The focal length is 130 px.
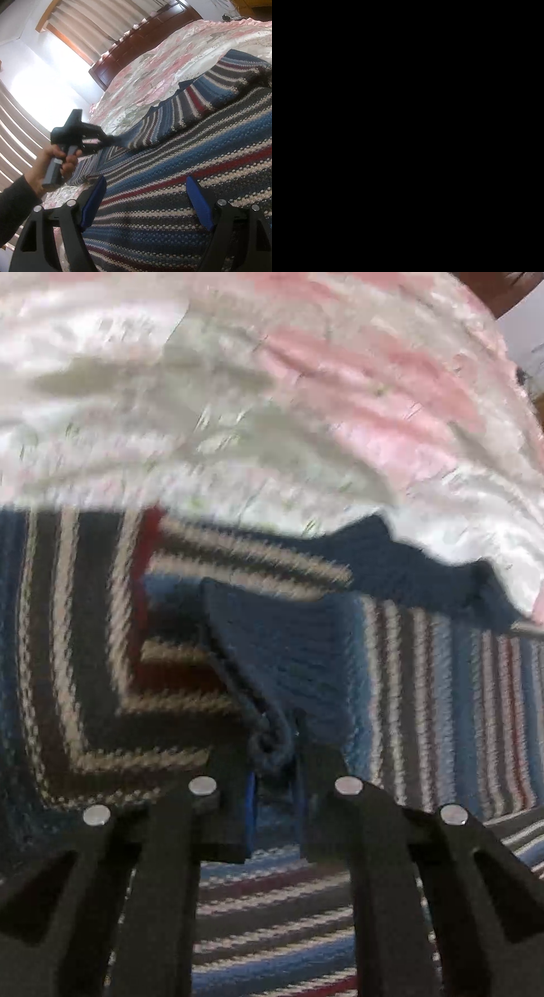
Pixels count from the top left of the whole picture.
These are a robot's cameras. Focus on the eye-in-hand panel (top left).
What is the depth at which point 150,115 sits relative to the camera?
0.382m

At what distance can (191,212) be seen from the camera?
97 mm

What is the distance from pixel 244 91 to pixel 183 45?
0.872m

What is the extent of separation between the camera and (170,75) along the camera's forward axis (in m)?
0.478

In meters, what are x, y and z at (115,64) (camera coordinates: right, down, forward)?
(-0.312, -1.042, 1.654)

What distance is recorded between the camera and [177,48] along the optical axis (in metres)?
0.748

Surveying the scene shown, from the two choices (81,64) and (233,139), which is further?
(81,64)

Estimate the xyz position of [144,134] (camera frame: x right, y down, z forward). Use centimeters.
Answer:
(1.9, -0.4, 30.2)

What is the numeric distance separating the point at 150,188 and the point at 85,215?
0.370 ft

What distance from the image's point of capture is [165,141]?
8.97 inches

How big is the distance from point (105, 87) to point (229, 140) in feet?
6.557

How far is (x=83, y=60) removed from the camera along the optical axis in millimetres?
1741

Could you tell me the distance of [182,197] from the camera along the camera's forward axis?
117 millimetres

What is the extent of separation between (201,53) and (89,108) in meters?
2.150

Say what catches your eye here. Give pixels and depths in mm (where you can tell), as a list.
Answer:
- striped sweater [219,167]: 105 mm
- bed [167,62]
- wooden headboard [146,42]: 1354 mm

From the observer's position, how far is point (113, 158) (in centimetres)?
37.8

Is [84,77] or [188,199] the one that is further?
[84,77]

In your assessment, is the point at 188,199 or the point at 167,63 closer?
the point at 188,199
